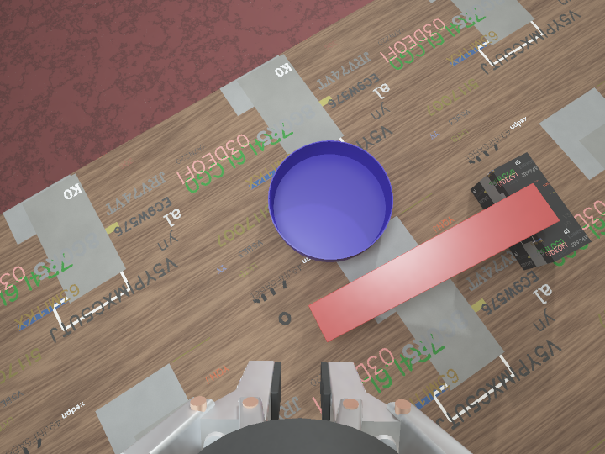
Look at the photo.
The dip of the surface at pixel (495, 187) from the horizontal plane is 90 degrees.
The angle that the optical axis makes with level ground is 76 degrees.
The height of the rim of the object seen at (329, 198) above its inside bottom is 3.1 cm.
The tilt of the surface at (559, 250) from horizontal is 0 degrees.
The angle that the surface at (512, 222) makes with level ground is 15 degrees.
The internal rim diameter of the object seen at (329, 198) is 13.6 cm.
